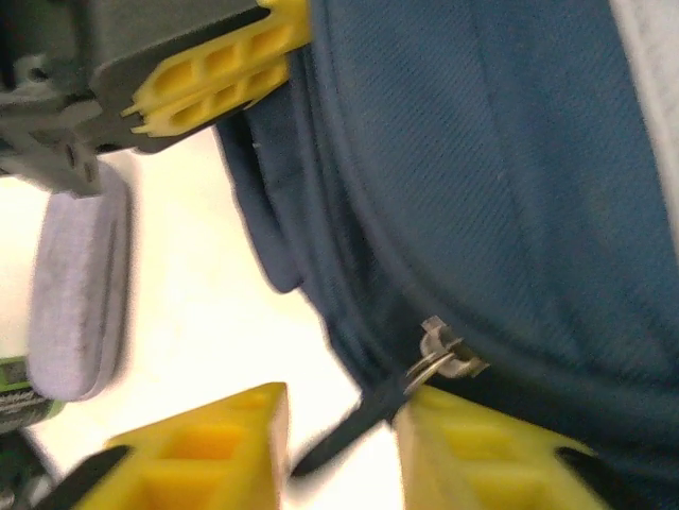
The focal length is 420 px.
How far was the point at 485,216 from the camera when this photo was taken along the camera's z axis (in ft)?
0.29

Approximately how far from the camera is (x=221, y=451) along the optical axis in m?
0.07

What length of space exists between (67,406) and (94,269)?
11.5 centimetres

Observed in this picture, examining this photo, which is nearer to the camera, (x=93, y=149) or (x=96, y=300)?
(x=93, y=149)

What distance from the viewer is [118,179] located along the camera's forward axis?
0.28m

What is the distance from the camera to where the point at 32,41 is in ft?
0.26

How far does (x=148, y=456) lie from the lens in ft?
0.20

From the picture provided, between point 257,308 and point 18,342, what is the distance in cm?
23.0

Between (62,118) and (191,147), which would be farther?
(191,147)

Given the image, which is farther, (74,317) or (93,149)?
(74,317)

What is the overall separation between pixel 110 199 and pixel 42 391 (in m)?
0.13

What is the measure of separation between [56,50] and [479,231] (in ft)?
0.30

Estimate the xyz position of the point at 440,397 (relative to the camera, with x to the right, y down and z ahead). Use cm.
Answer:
(2.1, 2.9, 8.2)

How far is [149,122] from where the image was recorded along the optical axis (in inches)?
4.04

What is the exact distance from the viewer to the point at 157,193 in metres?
0.28

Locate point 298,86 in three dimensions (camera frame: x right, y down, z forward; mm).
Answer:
(-10, -45, 113)

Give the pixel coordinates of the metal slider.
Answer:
(446, 356)

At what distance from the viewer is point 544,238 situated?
0.09 meters
